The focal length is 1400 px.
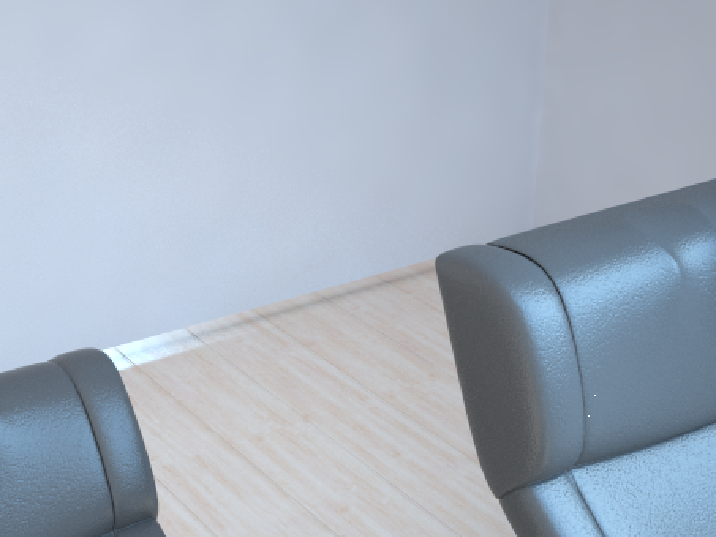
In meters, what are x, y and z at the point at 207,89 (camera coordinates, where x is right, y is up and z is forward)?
(-0.44, 0.52, 4.15)

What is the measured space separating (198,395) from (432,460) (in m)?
0.75

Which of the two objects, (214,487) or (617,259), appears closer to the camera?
(617,259)

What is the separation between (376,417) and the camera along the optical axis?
3.94 metres

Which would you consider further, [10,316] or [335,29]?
[335,29]

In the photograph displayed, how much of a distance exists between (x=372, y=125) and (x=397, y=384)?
901 mm

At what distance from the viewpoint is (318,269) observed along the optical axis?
15.1 feet

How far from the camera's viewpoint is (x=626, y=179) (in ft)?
15.3

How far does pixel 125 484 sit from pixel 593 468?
71 cm

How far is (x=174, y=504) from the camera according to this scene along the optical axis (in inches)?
138

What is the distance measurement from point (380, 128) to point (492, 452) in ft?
9.29

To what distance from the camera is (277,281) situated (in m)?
4.53

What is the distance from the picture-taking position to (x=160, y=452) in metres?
3.75

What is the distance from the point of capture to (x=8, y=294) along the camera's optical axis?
398 centimetres

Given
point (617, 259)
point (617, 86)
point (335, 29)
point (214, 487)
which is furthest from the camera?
point (617, 86)

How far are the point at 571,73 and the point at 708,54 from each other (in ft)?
1.95

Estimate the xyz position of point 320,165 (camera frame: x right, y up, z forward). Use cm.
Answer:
(-12, 32, 447)

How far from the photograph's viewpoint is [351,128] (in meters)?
4.50

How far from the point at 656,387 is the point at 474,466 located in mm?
1867

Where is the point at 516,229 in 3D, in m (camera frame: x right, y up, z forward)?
(0.56, 0.13, 5.08)

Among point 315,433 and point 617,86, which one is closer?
point 315,433

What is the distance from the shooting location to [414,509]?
11.5 ft

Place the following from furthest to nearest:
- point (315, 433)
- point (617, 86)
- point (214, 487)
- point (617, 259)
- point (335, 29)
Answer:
1. point (617, 86)
2. point (335, 29)
3. point (315, 433)
4. point (214, 487)
5. point (617, 259)
